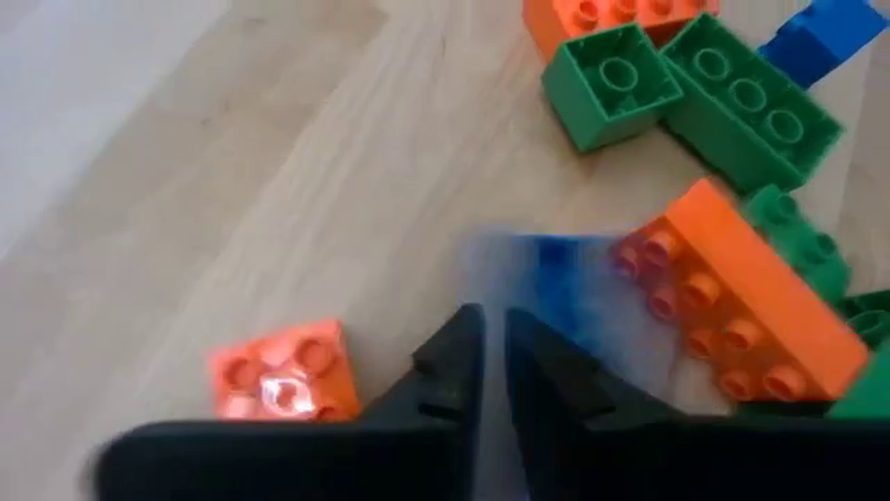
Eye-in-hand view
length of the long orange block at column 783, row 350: 6.3 centimeters
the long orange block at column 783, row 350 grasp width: 3.6 centimeters
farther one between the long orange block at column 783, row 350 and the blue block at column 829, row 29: the blue block
